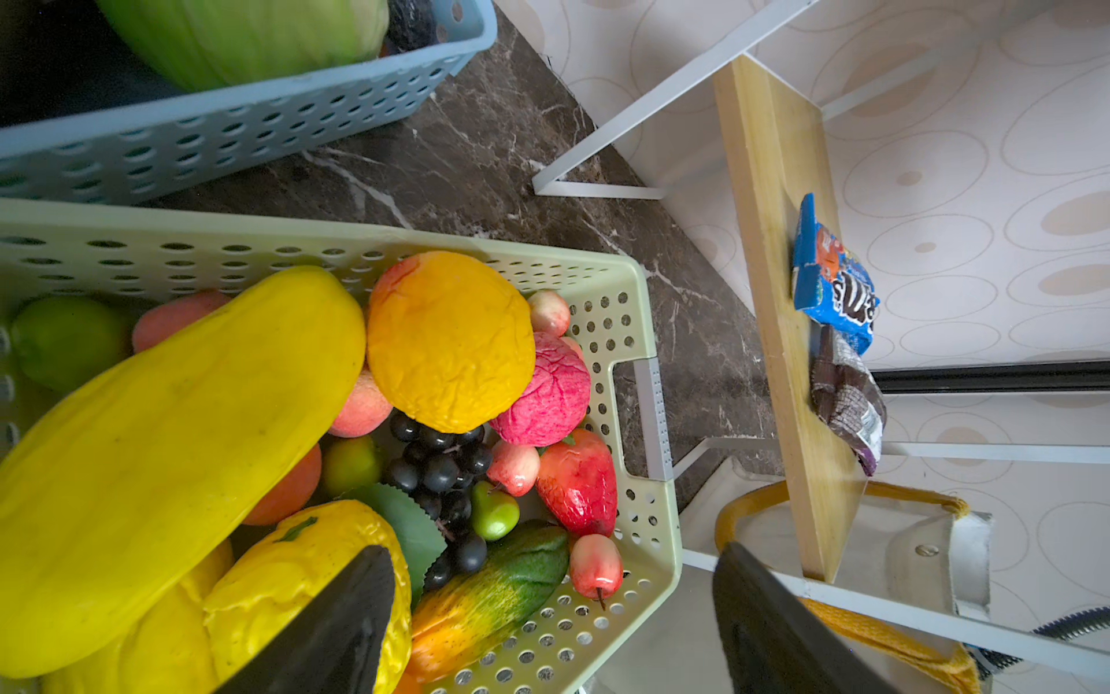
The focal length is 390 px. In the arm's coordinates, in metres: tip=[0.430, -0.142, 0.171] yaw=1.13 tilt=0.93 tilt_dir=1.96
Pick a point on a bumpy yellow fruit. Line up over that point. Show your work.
Bumpy yellow fruit: at (295, 562)
Spot straight below the gripper: (374, 501)
Gap right in the image ≈ -0.036 m
Gap up in the image ≈ -0.009 m
Image right, in the arm's axes = (cos(yaw), sin(yaw)) = (cos(1.13), sin(1.13)) = (0.427, 0.904)
Image up, in the arm's axes = (-sin(yaw), cos(yaw)) = (-0.904, 0.427)
Move = gap right × image right + gap up × image up = -0.036 × (0.427, 0.904) + (-0.009) × (-0.904, 0.427) = (-0.007, -0.036) m
New position = tip + move = (0.430, -0.142) + (-0.007, -0.036) = (0.423, -0.178) m
Length of the move = √((-0.007)² + (-0.036)²) = 0.037 m
Lined up to begin with (within 0.02 m)? 0.037 ≥ 0.02, so no
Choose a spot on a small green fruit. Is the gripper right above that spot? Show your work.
Small green fruit: at (495, 514)
Spot straight below the gripper: (374, 501)
Gap right in the image ≈ 0.074 m
Gap up in the image ≈ -0.018 m
Image right, in the arm's axes = (cos(yaw), sin(yaw)) = (cos(1.13), sin(1.13)) = (0.427, 0.904)
Image up, in the arm's axes = (-sin(yaw), cos(yaw)) = (-0.904, 0.427)
Move = gap right × image right + gap up × image up = 0.074 × (0.427, 0.904) + (-0.018) × (-0.904, 0.427) = (0.048, 0.059) m
New position = tip + move = (0.430, -0.142) + (0.048, 0.059) = (0.478, -0.083) m
Length of the move = √(0.048² + 0.059²) = 0.076 m
Lined up (within 0.02 m)? 0.076 ≥ 0.02, so no
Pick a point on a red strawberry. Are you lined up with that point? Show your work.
Red strawberry: at (576, 483)
Spot straight below the gripper: (374, 501)
Gap right in the image ≈ 0.123 m
Gap up in the image ≈ -0.005 m, after correcting for the viewing angle (in raw pixels, the point is above the landing spot)
Image right, in the arm's axes = (cos(yaw), sin(yaw)) = (cos(1.13), sin(1.13)) = (0.427, 0.904)
Image up, in the arm's axes = (-sin(yaw), cos(yaw)) = (-0.904, 0.427)
Move = gap right × image right + gap up × image up = 0.123 × (0.427, 0.904) + (-0.005) × (-0.904, 0.427) = (0.057, 0.109) m
New position = tip + move = (0.430, -0.142) + (0.057, 0.109) = (0.487, -0.033) m
Length of the move = √(0.057² + 0.109²) = 0.123 m
Lined up (within 0.02 m)? 0.123 ≥ 0.02, so no
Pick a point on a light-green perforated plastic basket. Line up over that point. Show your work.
Light-green perforated plastic basket: at (163, 268)
Spot straight below the gripper: (374, 501)
Gap right in the image ≈ -0.079 m
Gap up in the image ≈ 0.082 m
Image right, in the arm's axes = (cos(yaw), sin(yaw)) = (cos(1.13), sin(1.13)) = (0.427, 0.904)
Image up, in the arm's axes = (-sin(yaw), cos(yaw)) = (-0.904, 0.427)
Move = gap right × image right + gap up × image up = -0.079 × (0.427, 0.904) + 0.082 × (-0.904, 0.427) = (-0.108, -0.036) m
New position = tip + move = (0.430, -0.142) + (-0.108, -0.036) = (0.322, -0.178) m
Length of the move = √((-0.108)² + (-0.036)²) = 0.114 m
Lined up to begin with (within 0.02 m)? 0.114 ≥ 0.02, so no
